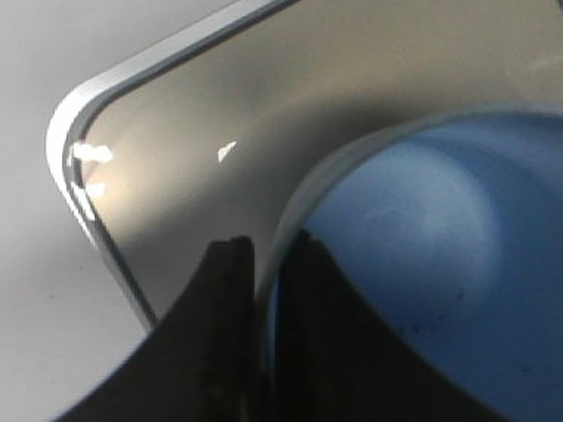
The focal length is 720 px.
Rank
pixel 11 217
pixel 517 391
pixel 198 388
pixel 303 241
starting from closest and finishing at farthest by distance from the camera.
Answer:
1. pixel 198 388
2. pixel 303 241
3. pixel 517 391
4. pixel 11 217

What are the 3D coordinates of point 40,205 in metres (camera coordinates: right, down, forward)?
(-0.069, -0.002, 0.209)

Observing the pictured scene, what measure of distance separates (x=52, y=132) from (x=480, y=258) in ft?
0.40

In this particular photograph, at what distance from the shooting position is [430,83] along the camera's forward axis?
181 millimetres

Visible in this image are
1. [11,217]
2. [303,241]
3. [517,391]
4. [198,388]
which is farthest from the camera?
[11,217]

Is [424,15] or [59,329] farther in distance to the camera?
[59,329]

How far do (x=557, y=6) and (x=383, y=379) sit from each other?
14.0 cm

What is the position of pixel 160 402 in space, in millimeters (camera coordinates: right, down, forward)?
(-12, 19, 75)

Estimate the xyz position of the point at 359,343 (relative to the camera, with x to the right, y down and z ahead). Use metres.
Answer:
(0.009, 0.015, 0.089)

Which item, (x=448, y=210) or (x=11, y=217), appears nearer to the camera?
(x=448, y=210)

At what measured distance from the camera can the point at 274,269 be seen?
11.6 cm

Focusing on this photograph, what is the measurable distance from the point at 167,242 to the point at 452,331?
73 millimetres

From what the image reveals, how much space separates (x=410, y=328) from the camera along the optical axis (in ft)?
0.61

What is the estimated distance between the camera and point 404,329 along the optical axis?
0.19 meters

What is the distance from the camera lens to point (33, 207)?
0.21m

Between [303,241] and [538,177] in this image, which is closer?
[303,241]

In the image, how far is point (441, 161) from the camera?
0.595 ft

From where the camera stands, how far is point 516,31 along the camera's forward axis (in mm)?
183

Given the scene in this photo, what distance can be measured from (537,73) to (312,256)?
102mm

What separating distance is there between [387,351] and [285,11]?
112mm

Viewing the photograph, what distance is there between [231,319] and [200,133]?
0.09m

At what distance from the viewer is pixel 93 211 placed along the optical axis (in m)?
0.18

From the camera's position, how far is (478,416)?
0.242 ft
